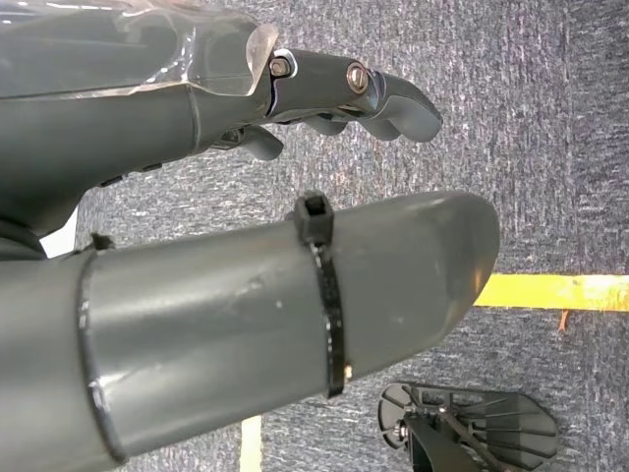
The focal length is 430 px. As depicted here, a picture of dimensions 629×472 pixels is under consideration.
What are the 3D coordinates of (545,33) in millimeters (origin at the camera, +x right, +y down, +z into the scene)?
(324, -283, 579)

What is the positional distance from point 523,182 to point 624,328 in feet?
0.728

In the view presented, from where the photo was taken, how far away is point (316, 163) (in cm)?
75.0

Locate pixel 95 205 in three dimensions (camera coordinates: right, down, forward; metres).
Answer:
(-0.544, -0.077, 1.071)

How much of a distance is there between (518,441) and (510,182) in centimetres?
34.4

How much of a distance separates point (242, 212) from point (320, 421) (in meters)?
0.403

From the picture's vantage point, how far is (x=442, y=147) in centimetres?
63.7

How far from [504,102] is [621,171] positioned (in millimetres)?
178

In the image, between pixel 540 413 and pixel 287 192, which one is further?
pixel 287 192

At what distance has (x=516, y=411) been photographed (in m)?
0.539

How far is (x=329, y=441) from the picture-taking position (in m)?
0.687

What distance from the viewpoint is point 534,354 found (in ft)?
1.791

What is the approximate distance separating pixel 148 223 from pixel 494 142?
2.407ft

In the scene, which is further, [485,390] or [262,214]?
[262,214]

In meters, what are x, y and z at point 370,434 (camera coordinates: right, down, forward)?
(0.087, 0.308, 0.652)

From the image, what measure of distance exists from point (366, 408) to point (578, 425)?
29.2 centimetres

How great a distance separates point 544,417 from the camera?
1.719 feet

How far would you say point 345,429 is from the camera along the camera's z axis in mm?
675

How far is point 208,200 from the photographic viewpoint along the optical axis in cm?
87.5

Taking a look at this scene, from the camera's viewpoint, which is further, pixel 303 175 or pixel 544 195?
pixel 303 175

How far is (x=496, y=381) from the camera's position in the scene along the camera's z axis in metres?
0.566
